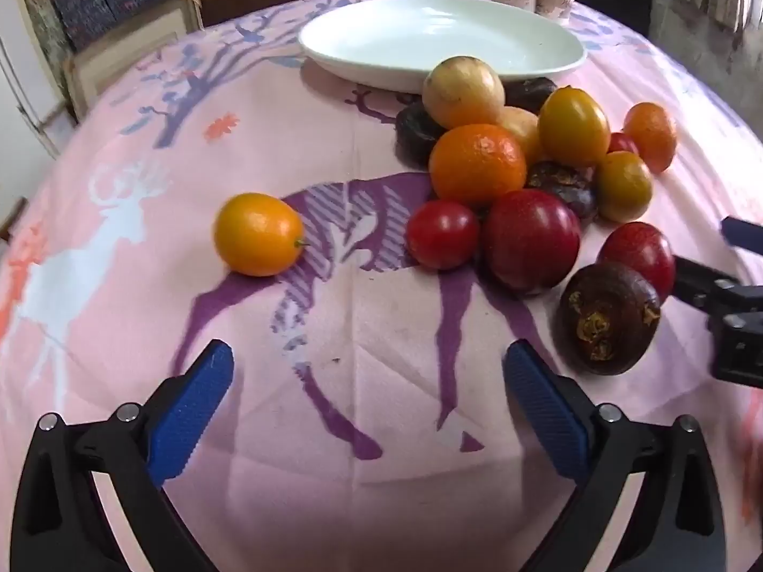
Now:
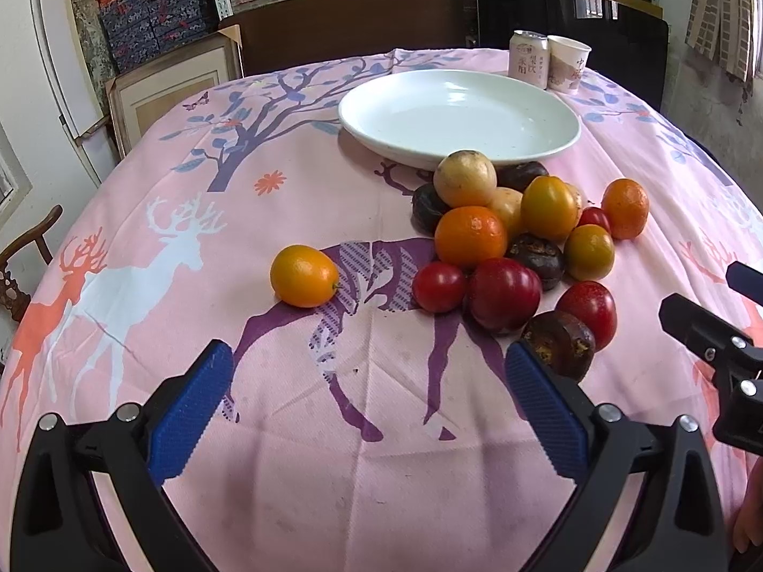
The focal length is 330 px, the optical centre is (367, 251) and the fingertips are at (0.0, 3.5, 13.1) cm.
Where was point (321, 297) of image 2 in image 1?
[282, 260]
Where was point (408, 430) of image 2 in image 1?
[417, 440]
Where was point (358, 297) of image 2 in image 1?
[333, 256]
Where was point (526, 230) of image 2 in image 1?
[546, 157]
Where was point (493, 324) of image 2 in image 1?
[521, 281]
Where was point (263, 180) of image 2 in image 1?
[214, 125]
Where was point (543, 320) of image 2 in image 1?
[596, 275]
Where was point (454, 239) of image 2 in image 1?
[459, 167]
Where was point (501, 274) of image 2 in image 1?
[529, 212]
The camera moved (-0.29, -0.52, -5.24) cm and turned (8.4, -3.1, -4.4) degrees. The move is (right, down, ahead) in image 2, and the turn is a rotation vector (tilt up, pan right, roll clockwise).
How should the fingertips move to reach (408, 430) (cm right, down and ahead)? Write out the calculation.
In image 1: (417, 440)
Lens distortion: significant, but it mostly cancels in the depth
Corrected for the turn = (417, 440) rotated by (-8.4, 3.1, 4.4) degrees = (423, 517)
Parallax in y = 517 - 430 = 87 px
Pixels from centre = 517 - 251 = 266 px
Depth = (focal length * move down - pixels from centre * move ahead) / parallax = (330 * (-0.52) - 266 * (-5.24)) / 87 = (-171.6 - (-1393.84)) / 87 = 1222.24 / 87 = 14.0 cm
Right of the camera ≈ 2.0 cm
Down from the camera ≈ 8.5 cm
From the fingertips = (right, down, depth) - fingertips = (2.0, 8.5, 14.0) - (0.0, 3.5, 13.1) = (2.0, 5.0, 0.9) cm
Is that point where the fingertips would close? no
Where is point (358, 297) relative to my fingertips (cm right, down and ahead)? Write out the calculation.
In image 1: (333, 256)
Lens distortion: small
Corrected for the turn = (333, 256) rotated by (-8.4, 3.1, 4.4) degrees = (349, 303)
Parallax in x = 349 - 358 = -9 px, too small to triangulate
Depth by eye ≈ 20.0 cm
Right of the camera = (x - centre x) * depth / focal length = (358 - 367) * 20.0 / 330 = -0.5 cm
Down from the camera = (y - centre y) * depth / focal length = (297 - 251) * 20.0 / 330 = 2.8 cm
From the fingertips = (right, down, depth) - fingertips = (-0.5, 2.8, 20.0) - (0.0, 3.5, 13.1) = (-0.5, -0.7, 6.9) cm
Is that point where the fingertips would close? no
